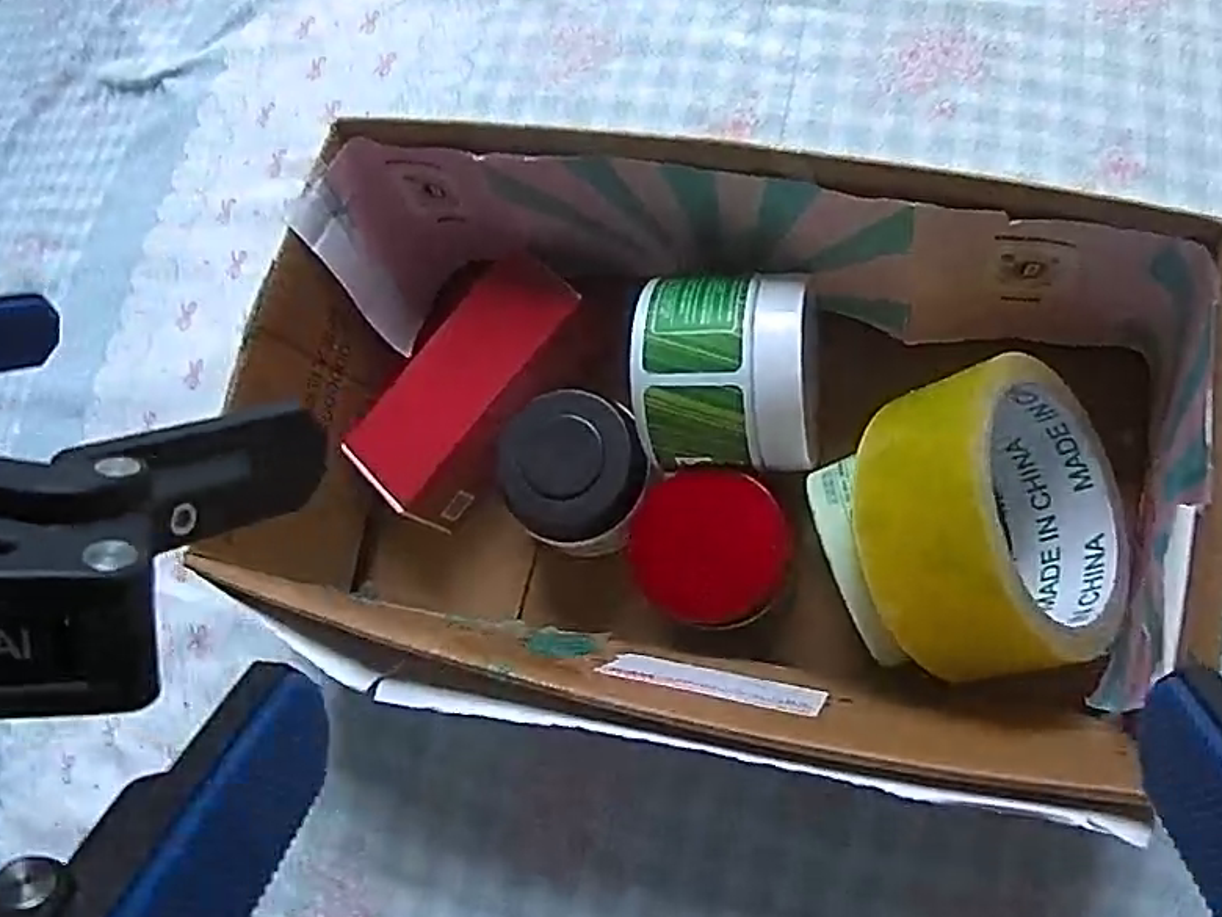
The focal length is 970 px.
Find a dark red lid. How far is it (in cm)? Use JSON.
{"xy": [712, 543], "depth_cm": 31.1}
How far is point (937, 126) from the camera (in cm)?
38.7
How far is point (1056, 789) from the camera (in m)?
0.217
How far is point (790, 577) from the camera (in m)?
0.342
